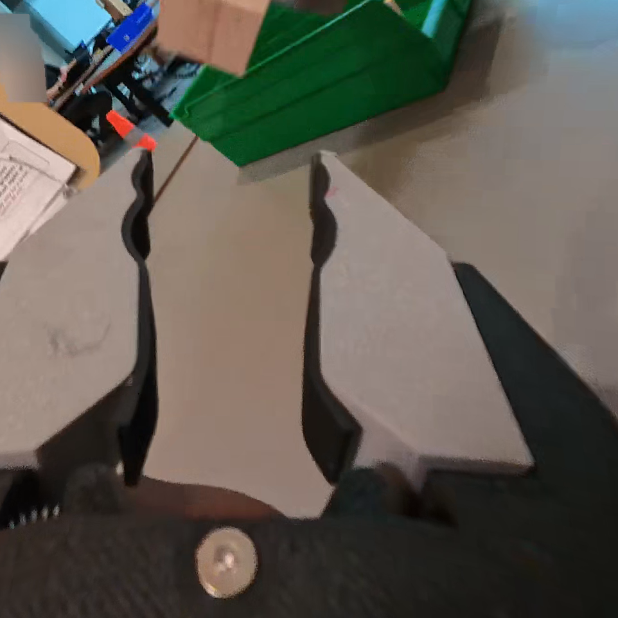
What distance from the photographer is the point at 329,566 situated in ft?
0.185

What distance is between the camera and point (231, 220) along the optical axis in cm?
51.9

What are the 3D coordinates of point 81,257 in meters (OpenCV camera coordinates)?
(-0.042, -0.010, 0.088)

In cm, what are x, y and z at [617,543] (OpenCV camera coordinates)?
(3.1, 2.3, 6.7)

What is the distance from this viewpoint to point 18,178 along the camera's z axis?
1.615 feet

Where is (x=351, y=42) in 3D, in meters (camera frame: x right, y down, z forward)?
(0.032, -0.213, 0.381)

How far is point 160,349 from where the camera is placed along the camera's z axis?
1.511 ft

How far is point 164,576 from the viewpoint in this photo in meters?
0.054

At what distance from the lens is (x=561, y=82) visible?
0.337 meters

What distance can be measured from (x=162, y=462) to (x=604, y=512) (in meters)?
0.340

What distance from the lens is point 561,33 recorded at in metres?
0.362

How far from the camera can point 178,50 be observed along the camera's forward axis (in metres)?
0.181

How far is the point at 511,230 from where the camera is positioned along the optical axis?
299 mm
